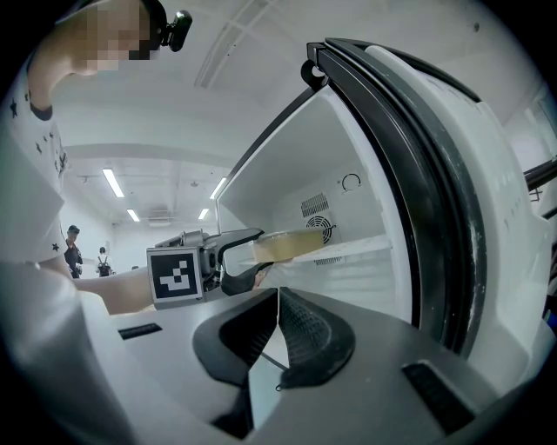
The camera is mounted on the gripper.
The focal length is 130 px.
<question>How much distance separates the camera from the white shelf @ x=370, y=248? Answer in millimetres.</question>
<answer>About 129 millimetres</answer>
<question>Say the depth of the container @ x=291, y=244. Answer in millimetres.</question>
<answer>About 213 millimetres</answer>
<question>Of the two, the surface at x=168, y=224 and the surface at x=279, y=255, which is closest to the camera?</question>
<answer>The surface at x=279, y=255</answer>
